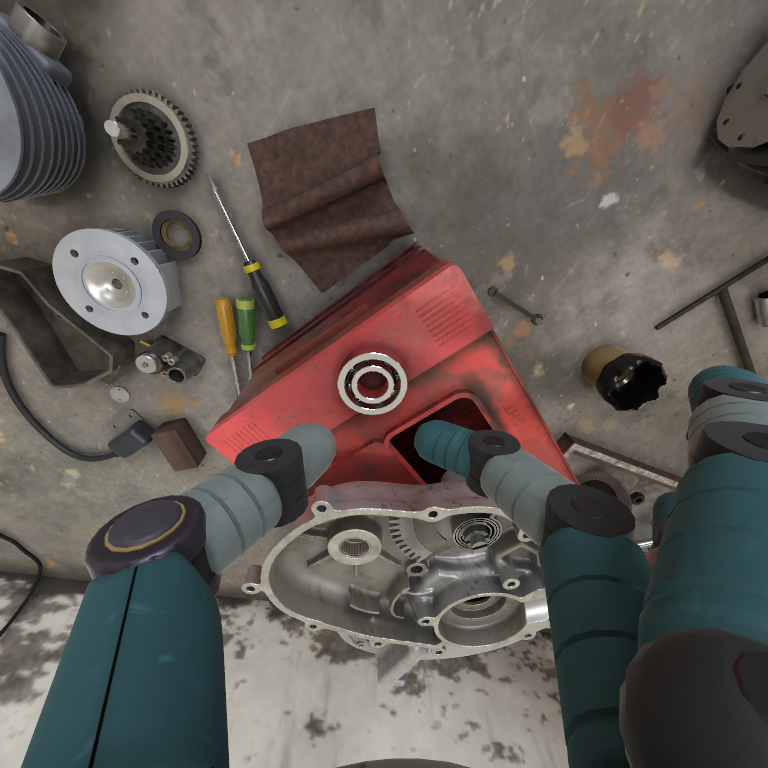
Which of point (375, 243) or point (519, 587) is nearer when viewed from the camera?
point (519, 587)

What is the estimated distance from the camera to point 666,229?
428mm

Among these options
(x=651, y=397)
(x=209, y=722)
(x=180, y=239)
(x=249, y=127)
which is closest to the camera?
(x=209, y=722)

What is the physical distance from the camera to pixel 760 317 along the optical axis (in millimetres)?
478

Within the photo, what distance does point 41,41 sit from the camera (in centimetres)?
28.3

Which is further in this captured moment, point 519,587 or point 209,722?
point 519,587

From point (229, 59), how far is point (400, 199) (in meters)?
0.213

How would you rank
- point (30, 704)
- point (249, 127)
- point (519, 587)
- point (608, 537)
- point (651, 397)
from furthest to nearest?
point (30, 704)
point (651, 397)
point (249, 127)
point (519, 587)
point (608, 537)

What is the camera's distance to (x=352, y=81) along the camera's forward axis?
0.348 metres

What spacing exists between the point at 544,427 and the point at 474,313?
14.2cm

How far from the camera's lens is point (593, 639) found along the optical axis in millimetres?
82

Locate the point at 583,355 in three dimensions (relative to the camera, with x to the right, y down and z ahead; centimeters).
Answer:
(30.2, -4.3, 50.7)

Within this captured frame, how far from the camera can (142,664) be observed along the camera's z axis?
0.075 meters

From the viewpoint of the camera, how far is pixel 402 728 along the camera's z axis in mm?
633

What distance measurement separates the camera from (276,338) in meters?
0.473

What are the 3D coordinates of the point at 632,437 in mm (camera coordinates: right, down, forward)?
(434, 93, 585)

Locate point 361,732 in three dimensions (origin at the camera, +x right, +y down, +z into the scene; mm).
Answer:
(-41, 637, 613)

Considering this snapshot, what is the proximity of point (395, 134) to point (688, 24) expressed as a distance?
1.015ft

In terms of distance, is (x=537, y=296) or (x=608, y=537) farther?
(x=537, y=296)

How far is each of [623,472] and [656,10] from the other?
2.078 feet

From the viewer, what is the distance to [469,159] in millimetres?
384

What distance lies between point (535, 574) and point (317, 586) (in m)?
0.216

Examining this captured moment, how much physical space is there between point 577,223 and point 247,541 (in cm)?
49.0
